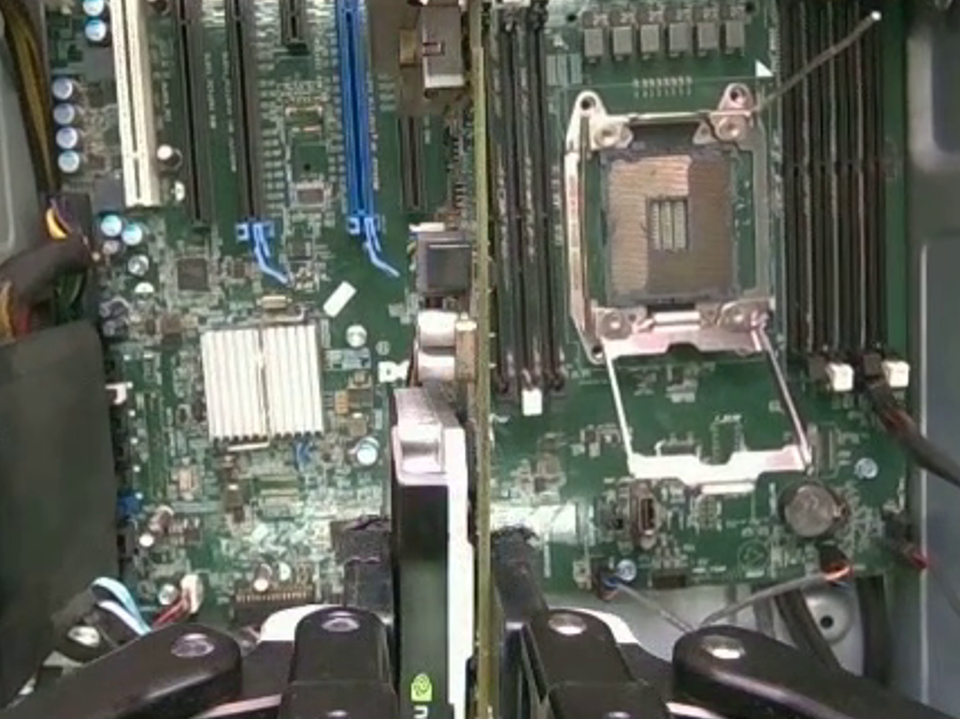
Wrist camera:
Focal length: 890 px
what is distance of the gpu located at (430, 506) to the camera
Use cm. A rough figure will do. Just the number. 13
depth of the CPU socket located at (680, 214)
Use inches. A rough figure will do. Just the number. 13
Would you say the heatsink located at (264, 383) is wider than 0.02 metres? Yes
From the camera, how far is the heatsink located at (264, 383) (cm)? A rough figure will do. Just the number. 34
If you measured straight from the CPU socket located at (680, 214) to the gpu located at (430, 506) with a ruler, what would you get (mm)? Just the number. 236
